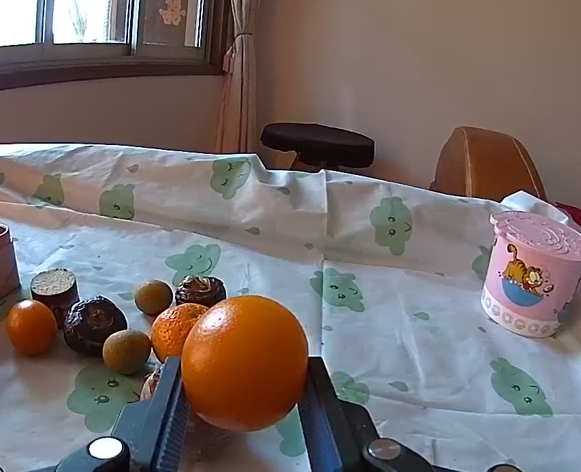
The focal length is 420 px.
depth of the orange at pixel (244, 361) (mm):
97
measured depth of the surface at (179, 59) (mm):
2030
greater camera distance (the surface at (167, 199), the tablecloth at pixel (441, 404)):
surface at (167, 199)
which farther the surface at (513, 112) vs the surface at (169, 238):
surface at (513, 112)
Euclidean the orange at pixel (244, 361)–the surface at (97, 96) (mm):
1720
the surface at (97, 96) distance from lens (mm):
1511
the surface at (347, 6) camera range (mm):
2245
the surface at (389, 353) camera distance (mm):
273
